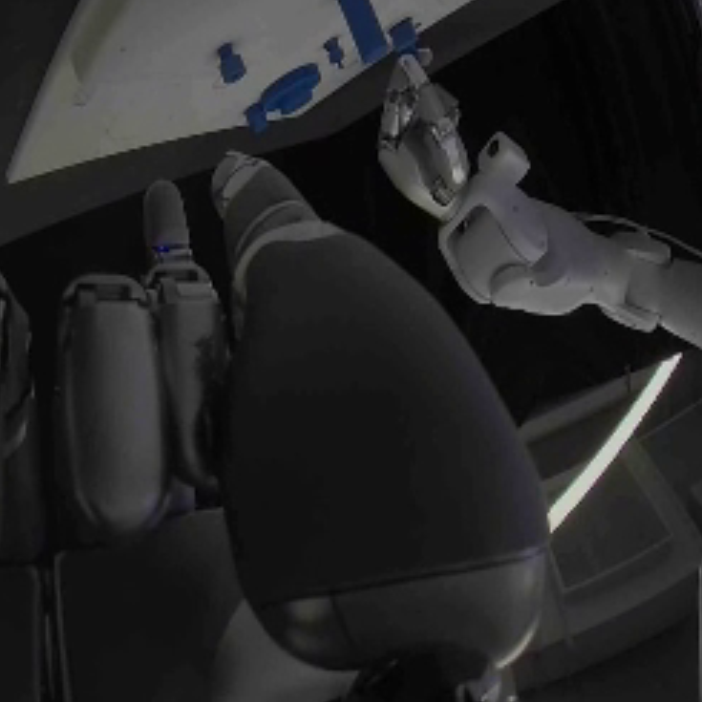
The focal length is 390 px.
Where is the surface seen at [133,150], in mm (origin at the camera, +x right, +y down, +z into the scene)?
(-178, -133, 264)

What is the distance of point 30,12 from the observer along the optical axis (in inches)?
3.21

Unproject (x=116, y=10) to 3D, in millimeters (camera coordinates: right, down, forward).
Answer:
(-78, -96, 94)

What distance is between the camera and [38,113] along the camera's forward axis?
0.421 feet

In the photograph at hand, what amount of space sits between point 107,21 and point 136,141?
0.167 metres

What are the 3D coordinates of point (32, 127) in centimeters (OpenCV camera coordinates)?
(-15.9, -8.9, 13.4)

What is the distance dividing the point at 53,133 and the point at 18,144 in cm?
2.3

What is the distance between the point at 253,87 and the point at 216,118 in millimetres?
46

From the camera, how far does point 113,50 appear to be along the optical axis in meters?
0.108

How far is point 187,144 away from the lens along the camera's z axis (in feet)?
1.106

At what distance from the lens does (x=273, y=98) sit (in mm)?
307

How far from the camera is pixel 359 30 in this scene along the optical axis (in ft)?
0.566

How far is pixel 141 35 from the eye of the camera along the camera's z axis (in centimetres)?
11.2

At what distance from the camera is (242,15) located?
0.144m

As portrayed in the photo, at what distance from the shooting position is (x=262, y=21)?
0.160 m
